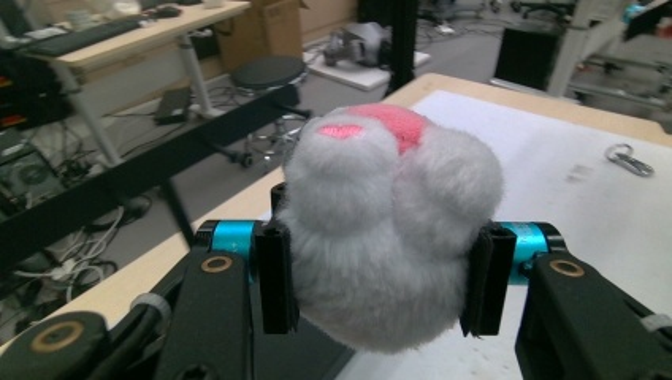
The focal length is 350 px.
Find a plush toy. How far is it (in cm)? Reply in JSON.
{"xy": [393, 178], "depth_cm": 7.8}
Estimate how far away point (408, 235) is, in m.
0.08
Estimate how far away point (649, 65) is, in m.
2.14
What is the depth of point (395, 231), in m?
0.08
